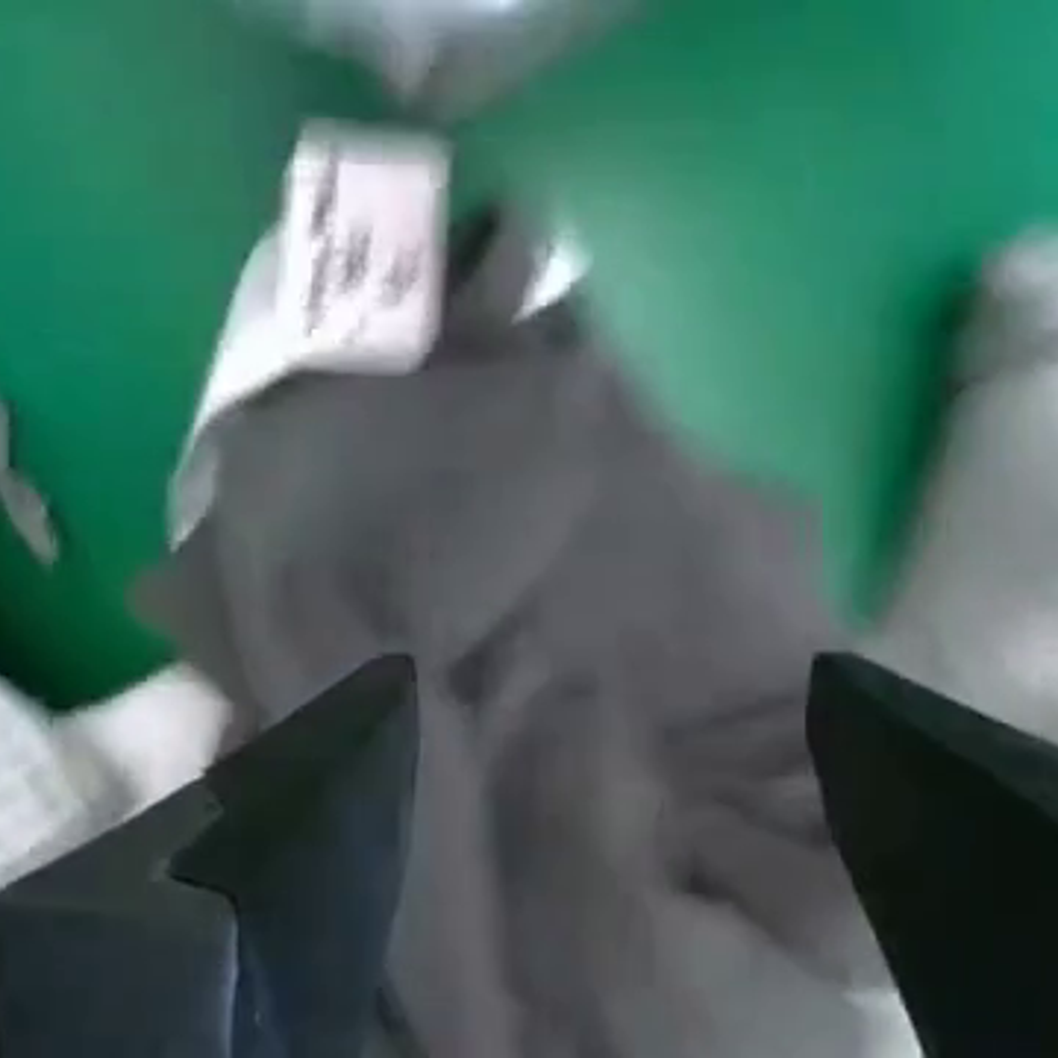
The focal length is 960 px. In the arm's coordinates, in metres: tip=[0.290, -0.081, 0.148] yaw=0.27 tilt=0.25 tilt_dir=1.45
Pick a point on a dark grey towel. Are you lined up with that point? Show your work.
Dark grey towel: pixel (524, 589)
Spot straight below the gripper: (537, 556)
Offset right in the image ≈ -0.003 m
Offset up in the image ≈ -0.007 m
Image right, in the arm's axes = (cos(yaw), sin(yaw)) = (cos(0.27), sin(0.27)) = (0.964, 0.267)
Image up, in the arm's axes = (-sin(yaw), cos(yaw)) = (-0.267, 0.964)
Move = offset right · image right + offset up · image up = -0.003 · (0.964, 0.267) + (-0.007) · (-0.267, 0.964) = (-0.001, -0.008) m
New position = tip + move = (0.290, -0.081) + (-0.001, -0.008) = (0.289, -0.089) m
Length of the move = √((-0.001)² + (-0.008)²) = 0.008 m
Lined up (within 0.02 m)? 0.008 < 0.02, so yes
